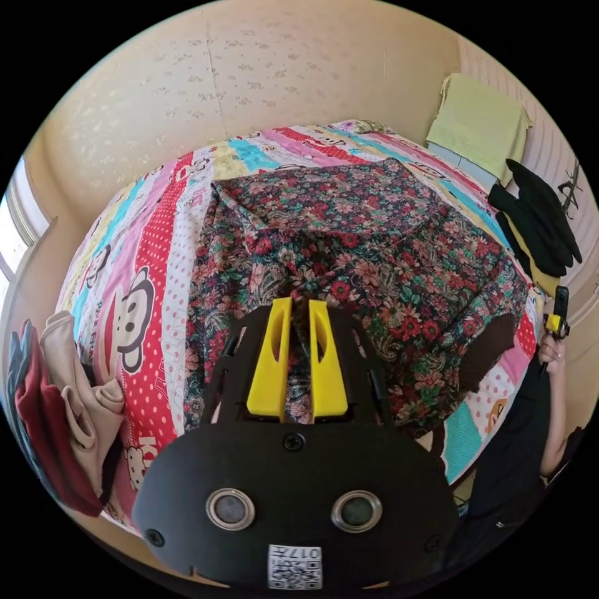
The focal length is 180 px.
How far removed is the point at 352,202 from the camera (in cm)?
30.5

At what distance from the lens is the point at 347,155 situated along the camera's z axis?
0.499m

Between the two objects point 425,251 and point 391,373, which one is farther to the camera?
point 425,251

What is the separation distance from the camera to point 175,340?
187 millimetres

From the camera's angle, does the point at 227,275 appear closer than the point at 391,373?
No

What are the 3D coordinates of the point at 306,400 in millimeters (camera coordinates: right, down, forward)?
(3, 78, 135)

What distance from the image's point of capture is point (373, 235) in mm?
233

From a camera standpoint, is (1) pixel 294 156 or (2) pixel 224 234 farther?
(1) pixel 294 156

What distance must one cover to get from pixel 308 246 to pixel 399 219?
0.219 m

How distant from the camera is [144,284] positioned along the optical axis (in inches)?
9.28

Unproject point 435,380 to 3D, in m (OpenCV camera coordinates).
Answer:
(0.135, 0.075, 0.138)

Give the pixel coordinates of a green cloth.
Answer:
(480, 121)

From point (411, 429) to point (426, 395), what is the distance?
1.40 inches

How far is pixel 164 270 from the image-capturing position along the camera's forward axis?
24.4 cm

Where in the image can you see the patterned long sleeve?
[374,249]

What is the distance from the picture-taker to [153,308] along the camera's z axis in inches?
8.34

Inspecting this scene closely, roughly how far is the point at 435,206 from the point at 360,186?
180 millimetres

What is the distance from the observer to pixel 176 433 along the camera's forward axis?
13.6cm

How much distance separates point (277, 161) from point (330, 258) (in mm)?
478

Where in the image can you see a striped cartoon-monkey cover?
(143,249)
